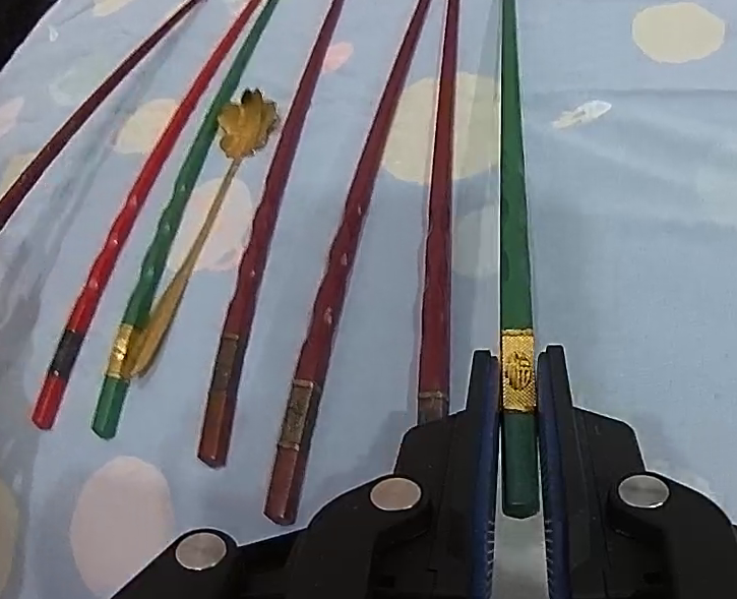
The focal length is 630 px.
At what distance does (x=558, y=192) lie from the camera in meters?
0.18

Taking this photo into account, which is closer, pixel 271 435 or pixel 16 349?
pixel 271 435

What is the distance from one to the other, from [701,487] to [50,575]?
206 mm

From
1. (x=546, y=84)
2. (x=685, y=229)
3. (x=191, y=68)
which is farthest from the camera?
(x=191, y=68)

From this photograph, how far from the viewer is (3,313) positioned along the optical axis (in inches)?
9.96

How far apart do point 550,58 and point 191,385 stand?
0.17 m

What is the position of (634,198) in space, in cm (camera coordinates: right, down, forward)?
(7.8, -2.9, 17.2)

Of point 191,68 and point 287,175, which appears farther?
point 191,68

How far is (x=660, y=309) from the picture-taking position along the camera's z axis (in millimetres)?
154

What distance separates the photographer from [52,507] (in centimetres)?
19.7

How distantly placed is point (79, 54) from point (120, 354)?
235 mm

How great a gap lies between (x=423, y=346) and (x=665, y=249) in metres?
0.07

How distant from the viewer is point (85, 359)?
0.22 metres

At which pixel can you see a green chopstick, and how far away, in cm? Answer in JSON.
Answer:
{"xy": [514, 184], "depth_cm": 16.6}

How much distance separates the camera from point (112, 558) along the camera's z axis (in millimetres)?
180

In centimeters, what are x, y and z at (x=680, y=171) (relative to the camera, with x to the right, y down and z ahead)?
(9.3, -3.8, 16.9)

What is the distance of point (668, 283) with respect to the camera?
0.16 m

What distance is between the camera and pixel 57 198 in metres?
0.28
